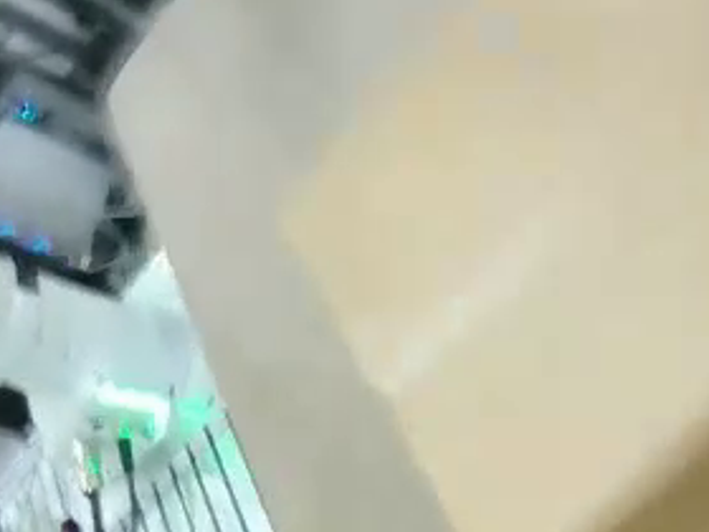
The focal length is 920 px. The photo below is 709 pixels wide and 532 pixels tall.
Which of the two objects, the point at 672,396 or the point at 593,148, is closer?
the point at 672,396

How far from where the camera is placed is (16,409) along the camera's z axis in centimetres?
229.7

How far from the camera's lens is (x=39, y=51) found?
2370 millimetres

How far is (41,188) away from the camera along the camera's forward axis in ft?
7.823

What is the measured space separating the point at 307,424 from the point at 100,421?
0.352 meters

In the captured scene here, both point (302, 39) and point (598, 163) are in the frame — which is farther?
point (302, 39)

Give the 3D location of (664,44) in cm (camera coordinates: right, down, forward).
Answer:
(12.6, -9.2, 35.2)

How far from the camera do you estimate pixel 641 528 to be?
386 millimetres

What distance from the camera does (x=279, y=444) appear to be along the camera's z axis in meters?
0.565

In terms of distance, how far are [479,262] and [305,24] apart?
0.400 meters

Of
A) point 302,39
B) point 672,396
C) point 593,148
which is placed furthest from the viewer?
point 302,39

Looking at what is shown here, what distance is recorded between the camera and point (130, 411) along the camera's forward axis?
0.841m

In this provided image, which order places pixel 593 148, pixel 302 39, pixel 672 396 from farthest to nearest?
pixel 302 39 → pixel 593 148 → pixel 672 396

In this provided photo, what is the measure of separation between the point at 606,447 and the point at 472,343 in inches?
3.07

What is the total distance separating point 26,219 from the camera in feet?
7.851

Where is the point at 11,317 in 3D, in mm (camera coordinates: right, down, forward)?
(-296, 41, 750)

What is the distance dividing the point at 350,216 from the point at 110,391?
1.527 feet

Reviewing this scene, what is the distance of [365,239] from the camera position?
16.92 inches

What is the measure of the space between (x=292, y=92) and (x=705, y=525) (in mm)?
453

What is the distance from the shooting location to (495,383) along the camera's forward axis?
35.1 cm

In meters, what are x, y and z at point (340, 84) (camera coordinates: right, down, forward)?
(-0.010, -0.131, 0.654)

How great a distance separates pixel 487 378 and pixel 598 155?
0.100 meters
